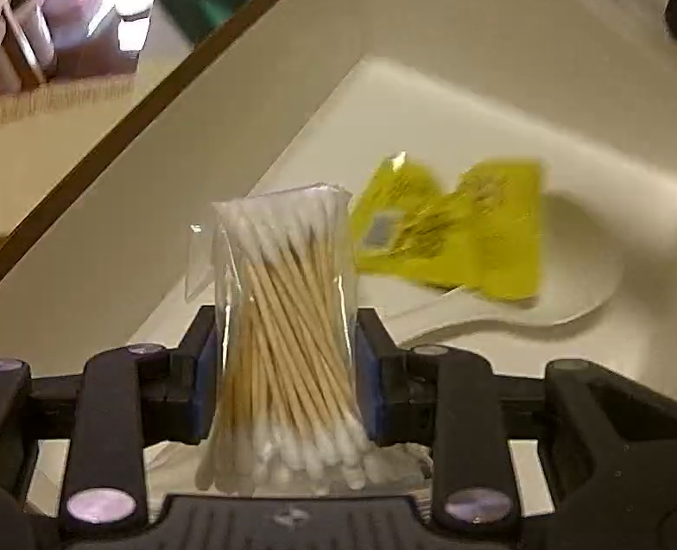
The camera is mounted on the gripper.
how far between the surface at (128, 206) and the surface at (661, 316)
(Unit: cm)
The 3D distance between the surface at (128, 206) and the surface at (661, 316) comes to 27.5 centimeters.
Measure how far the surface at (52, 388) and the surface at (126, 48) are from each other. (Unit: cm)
The Euclidean distance from the surface at (52, 388) to the surface at (126, 48) measures 165.7 centimeters.
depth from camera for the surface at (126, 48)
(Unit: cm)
From where the picture was taken, the surface at (126, 48) is about 154.9 centimeters away.
